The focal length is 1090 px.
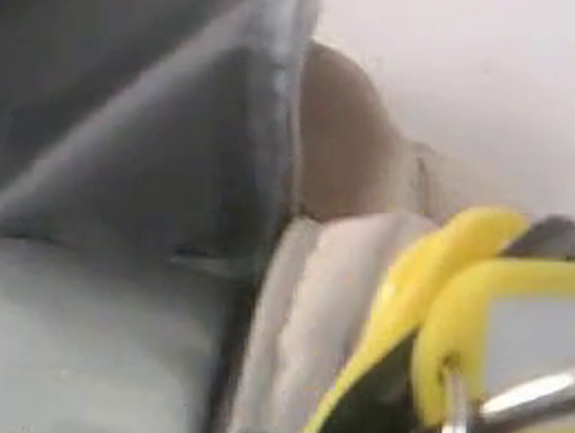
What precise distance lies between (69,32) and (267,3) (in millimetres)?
132

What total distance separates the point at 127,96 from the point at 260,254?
2.62 inches

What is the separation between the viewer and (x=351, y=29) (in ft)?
1.787

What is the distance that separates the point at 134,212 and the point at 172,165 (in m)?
0.026

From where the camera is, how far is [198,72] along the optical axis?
0.318 metres

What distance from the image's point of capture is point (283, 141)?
32.3cm

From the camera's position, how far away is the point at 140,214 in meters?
0.354

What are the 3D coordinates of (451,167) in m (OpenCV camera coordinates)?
(0.077, -0.023, 0.512)

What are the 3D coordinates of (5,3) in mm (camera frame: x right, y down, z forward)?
(-107, -82, 429)

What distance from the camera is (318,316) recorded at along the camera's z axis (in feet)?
0.998

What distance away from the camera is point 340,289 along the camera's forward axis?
30.9cm

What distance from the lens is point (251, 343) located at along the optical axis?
297 millimetres

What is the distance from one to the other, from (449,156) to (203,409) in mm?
193

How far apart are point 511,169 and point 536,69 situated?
60mm

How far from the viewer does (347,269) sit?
311 millimetres

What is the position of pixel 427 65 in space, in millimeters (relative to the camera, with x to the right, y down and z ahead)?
(69, -74, 537)

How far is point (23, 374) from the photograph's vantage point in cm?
38.8

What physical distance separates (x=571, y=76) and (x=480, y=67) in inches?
1.81
